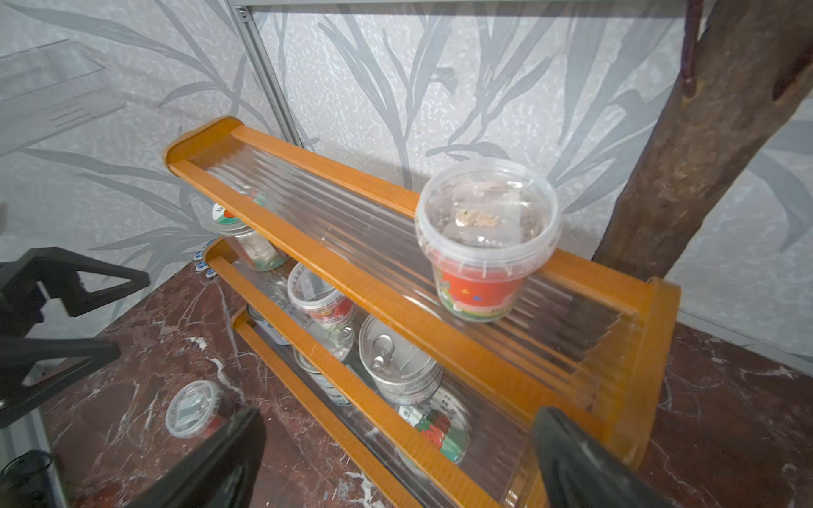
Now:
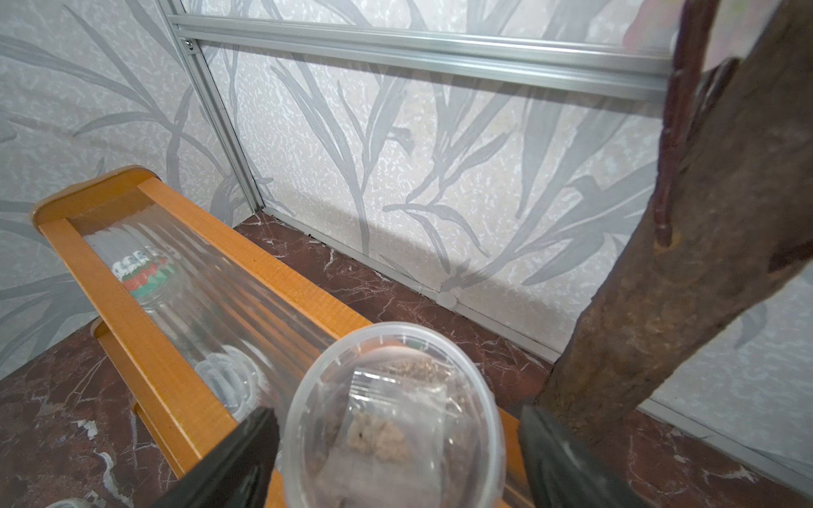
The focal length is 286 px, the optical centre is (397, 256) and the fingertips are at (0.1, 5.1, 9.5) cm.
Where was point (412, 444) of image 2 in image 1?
[499, 218]
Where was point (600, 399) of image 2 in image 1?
[635, 260]
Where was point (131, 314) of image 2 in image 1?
[258, 210]
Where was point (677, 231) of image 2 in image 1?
[700, 81]
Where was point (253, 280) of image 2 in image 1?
[341, 187]
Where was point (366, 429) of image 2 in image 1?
[466, 215]
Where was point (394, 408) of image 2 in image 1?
[484, 205]
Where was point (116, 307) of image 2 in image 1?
[246, 208]
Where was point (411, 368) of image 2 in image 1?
[491, 189]
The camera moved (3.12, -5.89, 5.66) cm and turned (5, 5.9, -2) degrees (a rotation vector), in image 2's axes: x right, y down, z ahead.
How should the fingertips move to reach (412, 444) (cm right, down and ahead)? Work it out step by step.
Match in image 1: (499, 218)
Lens distortion: small, but non-square pixels can throw off triangulation
Depth by eye ≈ 8.8 cm
Right of the camera ≈ 0.5 cm
Down from the camera ≈ 5.4 cm
From the fingertips = (right, down, depth) − fingertips = (0.5, 5.4, 8.8) − (0.1, 5.1, 9.5) = (0.4, 0.3, -0.7) cm
Would the fingertips close on that exact spot? yes
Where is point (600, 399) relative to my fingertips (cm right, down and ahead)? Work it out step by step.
Match in image 1: (635, 260)
Lens distortion: small, but non-square pixels can throw off triangulation
Depth by eye ≈ 19.3 cm
Right of the camera ≈ 13.8 cm
Down from the camera ≈ 9.0 cm
From the fingertips = (right, down, depth) − fingertips = (13.8, 9.0, 19.3) − (0.1, 5.1, 9.5) = (13.7, 3.9, 9.8) cm
Would the fingertips close on that exact spot? no
